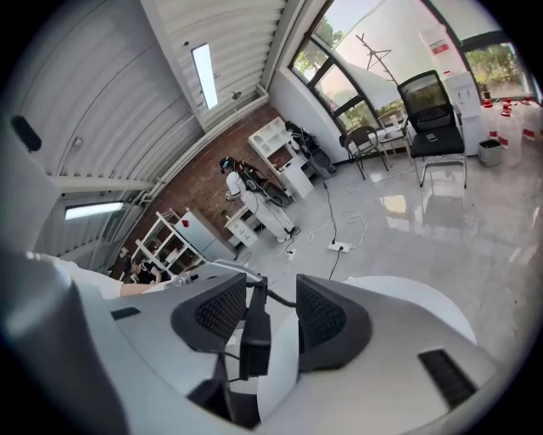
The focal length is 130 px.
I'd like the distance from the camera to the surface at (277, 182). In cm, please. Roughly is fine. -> That's 327 centimeters.
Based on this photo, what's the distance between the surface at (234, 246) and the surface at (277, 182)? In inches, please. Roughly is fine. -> 80 inches
